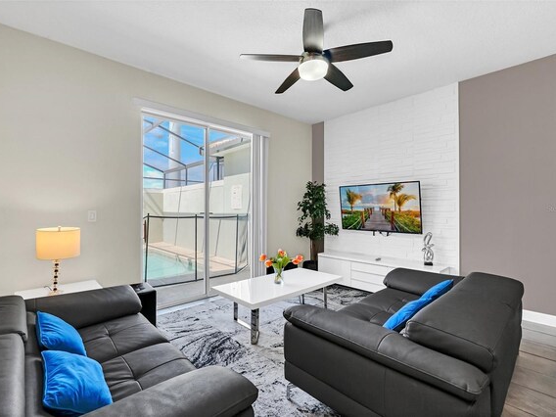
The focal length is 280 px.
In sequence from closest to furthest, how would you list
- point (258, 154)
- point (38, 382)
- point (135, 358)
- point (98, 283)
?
1. point (38, 382)
2. point (135, 358)
3. point (98, 283)
4. point (258, 154)

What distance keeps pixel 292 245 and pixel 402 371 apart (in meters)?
3.81

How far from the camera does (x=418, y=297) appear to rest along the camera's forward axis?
268 cm

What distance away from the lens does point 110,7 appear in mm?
2240

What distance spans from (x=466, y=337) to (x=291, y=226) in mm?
3880

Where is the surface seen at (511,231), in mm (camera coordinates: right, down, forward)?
(2638, 260, 3323)

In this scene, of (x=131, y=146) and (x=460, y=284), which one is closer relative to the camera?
(x=460, y=284)

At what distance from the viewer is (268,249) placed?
4685mm

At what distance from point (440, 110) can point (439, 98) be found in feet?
0.54

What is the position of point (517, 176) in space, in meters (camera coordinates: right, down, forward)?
(2.68, -0.36, 3.30)

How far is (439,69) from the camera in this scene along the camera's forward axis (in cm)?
337

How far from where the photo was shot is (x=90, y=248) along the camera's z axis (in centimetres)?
288

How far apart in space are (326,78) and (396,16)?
2.36ft

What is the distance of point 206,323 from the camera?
9.89 ft

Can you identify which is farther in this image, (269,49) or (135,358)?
(269,49)

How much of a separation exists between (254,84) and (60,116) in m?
2.17

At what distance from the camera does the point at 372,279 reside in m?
4.05

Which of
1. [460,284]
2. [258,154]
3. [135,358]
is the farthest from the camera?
[258,154]

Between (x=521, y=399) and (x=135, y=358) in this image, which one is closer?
(x=135, y=358)

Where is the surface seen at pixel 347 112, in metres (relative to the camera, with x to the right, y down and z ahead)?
(1.13, -1.60, 4.76)

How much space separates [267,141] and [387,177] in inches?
76.4

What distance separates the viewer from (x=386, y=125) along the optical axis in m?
4.39

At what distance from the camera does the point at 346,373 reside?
1.51m
